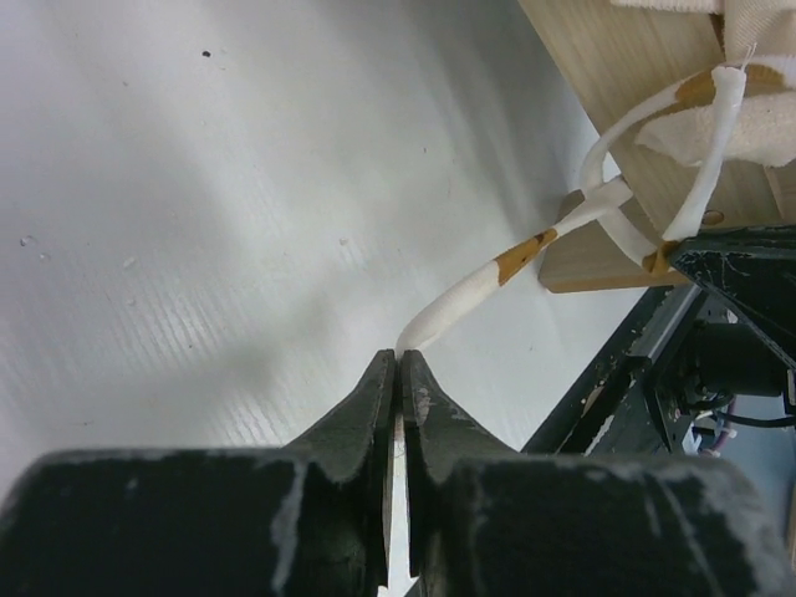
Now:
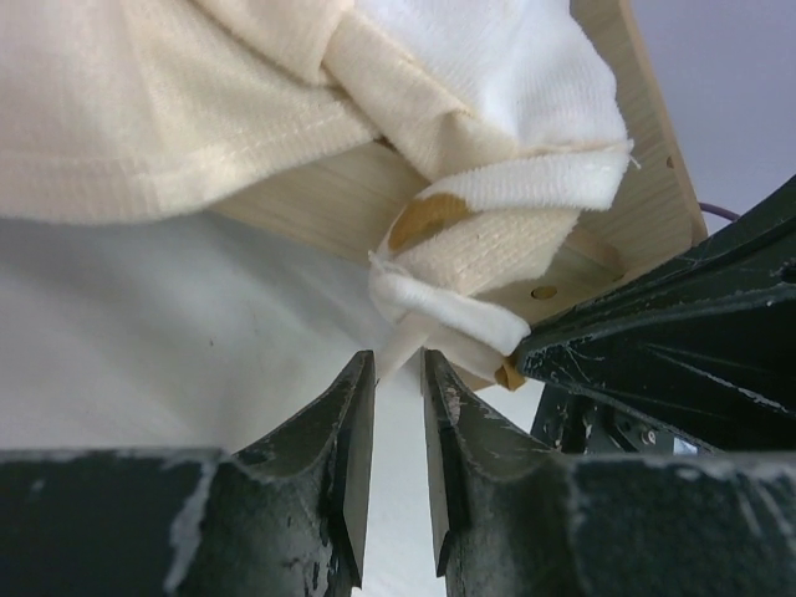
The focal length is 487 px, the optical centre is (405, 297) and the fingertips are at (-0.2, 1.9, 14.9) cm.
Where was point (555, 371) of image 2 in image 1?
[701, 271]
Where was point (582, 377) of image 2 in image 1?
[721, 283]
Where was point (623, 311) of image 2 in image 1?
[789, 245]
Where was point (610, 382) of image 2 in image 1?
[741, 294]
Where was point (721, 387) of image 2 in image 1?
out of view
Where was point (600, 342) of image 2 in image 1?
[755, 262]
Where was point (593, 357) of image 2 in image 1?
[740, 271]
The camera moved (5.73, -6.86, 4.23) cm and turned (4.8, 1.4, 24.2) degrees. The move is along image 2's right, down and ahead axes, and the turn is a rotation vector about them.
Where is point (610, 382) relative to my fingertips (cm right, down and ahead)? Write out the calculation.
Match in image 1: (741, 294)
Lens distortion: small
With the camera's turn undone = (741, 294) rotated by (-4.8, -1.4, -24.2) degrees = (700, 201)
Disparity in y = 201 - 382 = -181 px
Pixels from centre = 201 - 297 = -96 px
Depth = (focal length * move down - pixels from centre * move ahead) / disparity = (487 * (-6.86) - (-96) * 4.23) / (-181) = (-3340.82 - (-406.08)) / (-181) = -2934.74 / (-181) = 16.2 cm
Right of the camera = (x - centre x) * depth / focal length = (610 - 405) * 16.2 / 487 = 6.8 cm
Down from the camera = (y - centre y) * depth / focal length = (382 - 297) * 16.2 / 487 = 2.8 cm
From the fingertips = (right, down, depth) - fingertips = (6.8, 2.8, 16.2) - (-0.2, 1.9, 14.9) = (7.0, 0.9, 1.3) cm
Between the fingers? no
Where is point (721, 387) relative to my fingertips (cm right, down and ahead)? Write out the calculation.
Match in image 1: out of view, so can't triangulate
Depth ~ 13.9 cm
Right of the camera ~ 9.2 cm
Down from the camera ~ 2.6 cm
From the fingertips = (right, down, depth) - fingertips = (9.2, 2.6, 13.9) - (-0.2, 1.9, 14.9) = (9.4, 0.7, -1.0) cm
Between the fingers? no
